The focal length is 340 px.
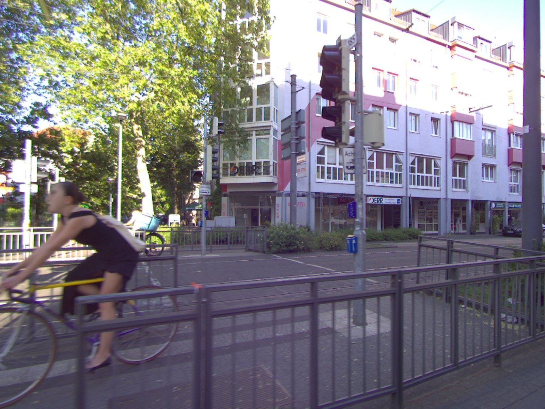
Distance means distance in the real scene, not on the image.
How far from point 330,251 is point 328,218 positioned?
14.4m

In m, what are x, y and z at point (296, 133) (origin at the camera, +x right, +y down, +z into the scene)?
(0.93, -2.61, 12.85)

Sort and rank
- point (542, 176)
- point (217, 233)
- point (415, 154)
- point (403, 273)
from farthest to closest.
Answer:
point (542, 176) → point (415, 154) → point (217, 233) → point (403, 273)

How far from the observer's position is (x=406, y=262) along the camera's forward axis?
30.3ft

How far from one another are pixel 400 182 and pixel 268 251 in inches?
693

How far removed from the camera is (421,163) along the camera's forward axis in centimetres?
2685

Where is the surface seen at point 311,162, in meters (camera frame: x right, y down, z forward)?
(2.62, -2.71, 22.22)

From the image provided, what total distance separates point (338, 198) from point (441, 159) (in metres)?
9.84

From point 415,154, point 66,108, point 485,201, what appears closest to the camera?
point 66,108

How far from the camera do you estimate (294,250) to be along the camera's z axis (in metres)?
12.0

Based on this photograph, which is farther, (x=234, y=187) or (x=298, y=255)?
(x=234, y=187)

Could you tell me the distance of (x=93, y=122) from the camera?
1478 centimetres

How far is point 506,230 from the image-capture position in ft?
94.6

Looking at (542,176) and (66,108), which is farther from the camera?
(542,176)

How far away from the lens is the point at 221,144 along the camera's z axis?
71.7 ft

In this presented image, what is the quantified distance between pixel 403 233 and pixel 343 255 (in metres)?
13.2

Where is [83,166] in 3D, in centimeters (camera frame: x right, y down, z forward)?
(-1358, -263, 2499)

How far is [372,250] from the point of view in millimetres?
12390

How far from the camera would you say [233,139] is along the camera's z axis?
19795 mm

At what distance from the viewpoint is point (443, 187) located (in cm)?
2781

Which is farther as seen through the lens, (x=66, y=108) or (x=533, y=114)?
(x=66, y=108)

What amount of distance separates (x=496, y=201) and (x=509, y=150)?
16.2 feet

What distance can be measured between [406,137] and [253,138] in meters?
12.9
